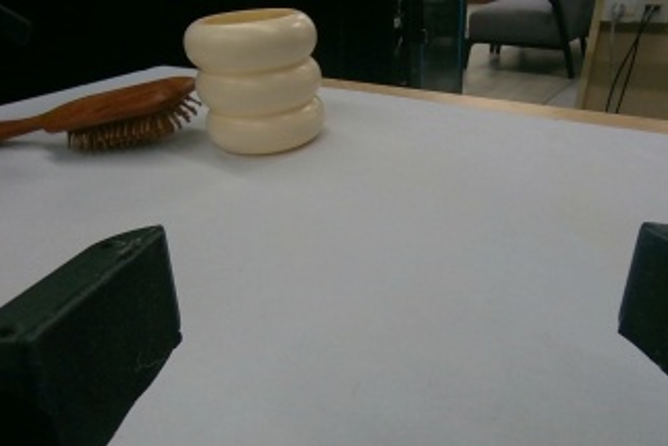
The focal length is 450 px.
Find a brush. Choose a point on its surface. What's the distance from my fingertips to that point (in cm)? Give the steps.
Where the fingertips would meet: pixel (402, 274), depth ≈ 11.2 cm
Brush: pixel (121, 119), depth ≈ 37.4 cm
Forward = object depth − fingertip depth = 37.4 − 11.2 = 26.2 cm
Right of the fingertips ≈ -21.3 cm
Down from the fingertips ≈ -11.4 cm
Straight-line distance = √(forward² + right² + down²) = √(26.2² + (-21.3)² + (-11.4)²) = 35.6 cm
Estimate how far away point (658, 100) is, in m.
1.308
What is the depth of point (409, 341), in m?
0.191
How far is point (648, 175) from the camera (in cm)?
30.1
